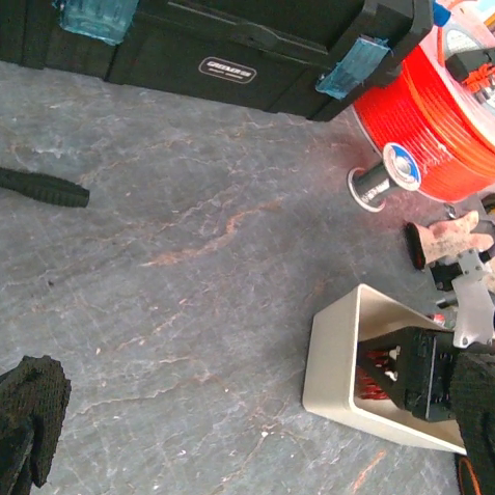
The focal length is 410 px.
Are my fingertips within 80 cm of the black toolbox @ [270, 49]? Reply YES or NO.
YES
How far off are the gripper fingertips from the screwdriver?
approximately 28.1 cm
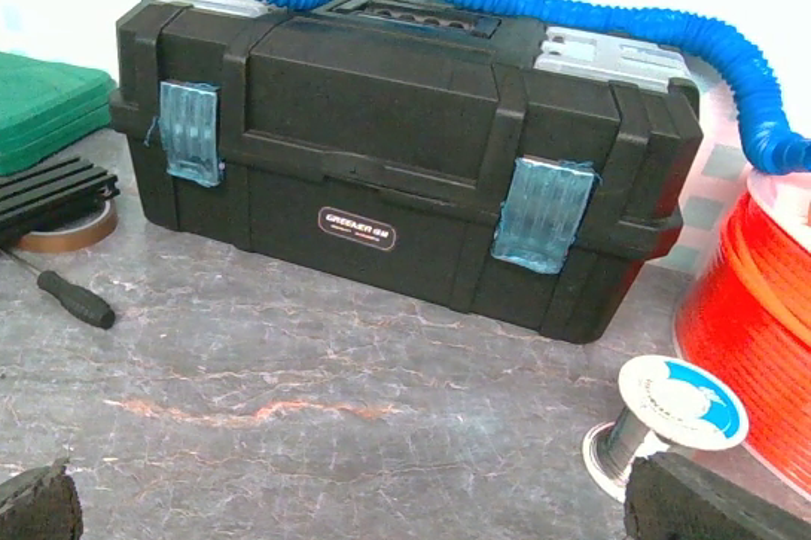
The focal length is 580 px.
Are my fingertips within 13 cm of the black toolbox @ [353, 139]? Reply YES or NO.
NO
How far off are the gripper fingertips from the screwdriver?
approximately 35.6 cm
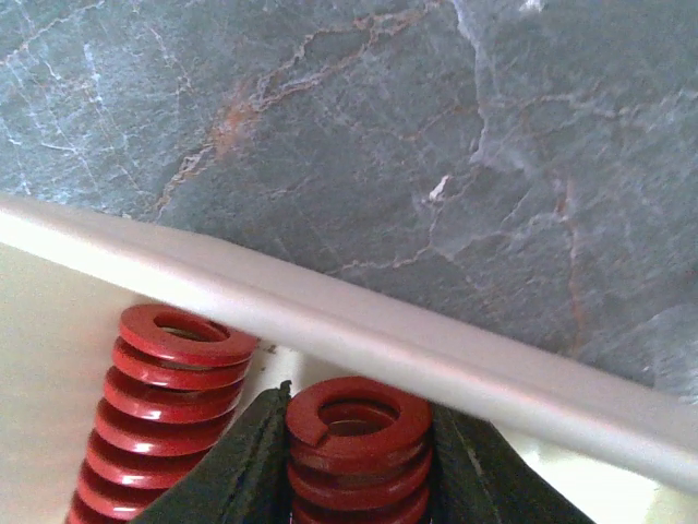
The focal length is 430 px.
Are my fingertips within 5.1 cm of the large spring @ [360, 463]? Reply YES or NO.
YES
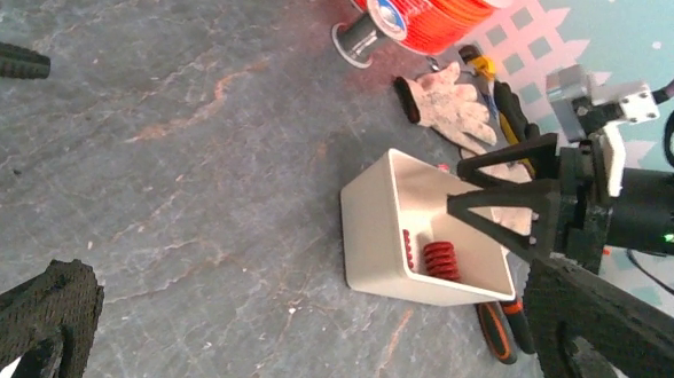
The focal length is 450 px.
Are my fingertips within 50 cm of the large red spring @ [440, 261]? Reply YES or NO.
YES
